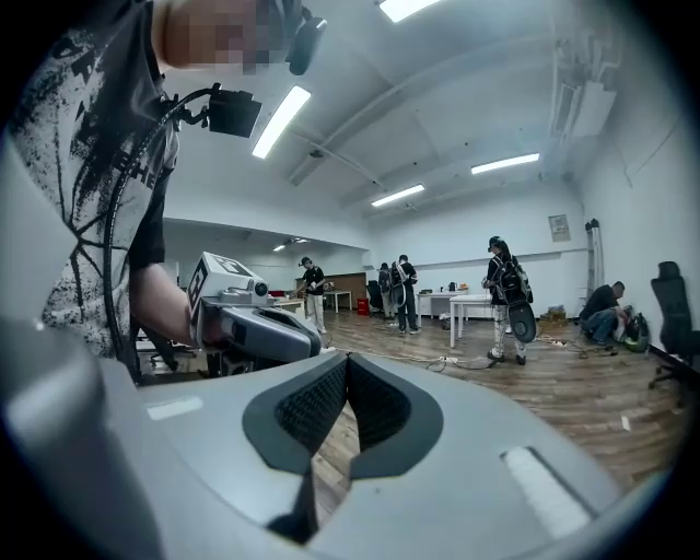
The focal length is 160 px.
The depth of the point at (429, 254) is 4.15 m.
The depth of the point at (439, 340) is 2.53 m.
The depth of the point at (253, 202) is 2.77 m.
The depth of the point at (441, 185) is 3.31 m.
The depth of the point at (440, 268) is 4.03 m.
